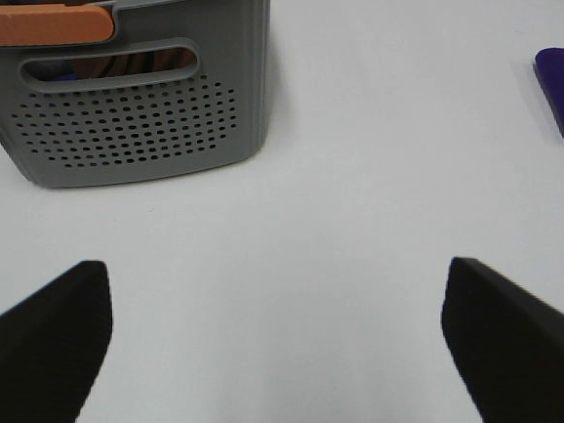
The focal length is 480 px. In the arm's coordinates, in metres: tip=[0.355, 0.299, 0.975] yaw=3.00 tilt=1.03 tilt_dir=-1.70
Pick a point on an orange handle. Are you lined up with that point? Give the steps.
Orange handle: at (40, 23)
Where the gripper would land if lowered vertically: below the picture
Gap right in the picture ≈ -0.138 m
Gap up in the picture ≈ 0.190 m
Picture right, in the arm's axes = (cos(yaw), sin(yaw)) = (cos(3.00), sin(3.00)) = (-0.990, 0.141)
Picture up, in the arm's axes = (-sin(yaw), cos(yaw)) = (-0.141, -0.990)
Move = gap right × picture right + gap up × picture up = -0.138 × (-0.990, 0.141) + 0.190 × (-0.141, -0.990) = (0.110, -0.208) m
Goal = tip + move = (0.355, 0.299) + (0.110, -0.208) = (0.465, 0.091) m
Length of the move = √(0.110² + (-0.208)²) = 0.235 m
Lined up (within 0.02 m)? 0.235 ≥ 0.02, so no
